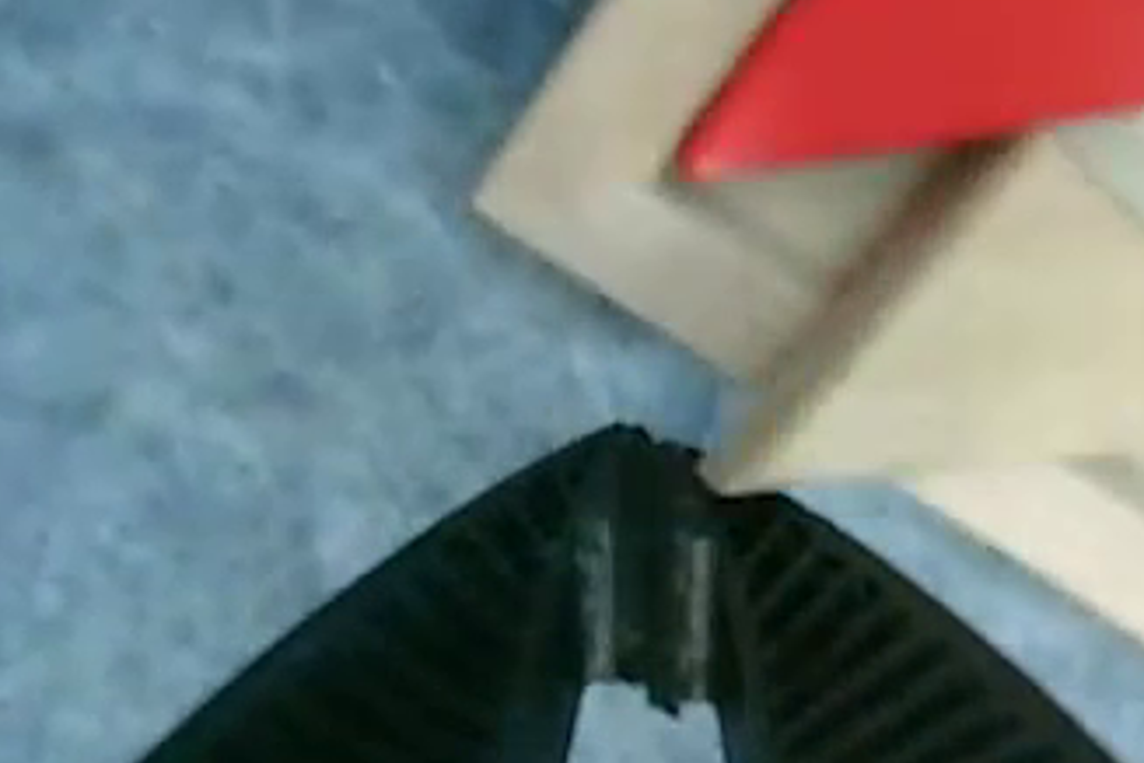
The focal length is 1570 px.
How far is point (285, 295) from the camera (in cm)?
13.1
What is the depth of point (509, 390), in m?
0.135
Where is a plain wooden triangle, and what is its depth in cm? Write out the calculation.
Pixel: (1019, 323)
Opposite edges: (986, 152), (1012, 459)
Span in pixels = sqrt((1012 - 986)**2 + (459 - 152)**2) = 308 px
Real span ~ 2.4 cm
Depth = focal length * real span / span in pixels = 1570 * 2.4 / 308 = 12.2 cm
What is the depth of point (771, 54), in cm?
11.1
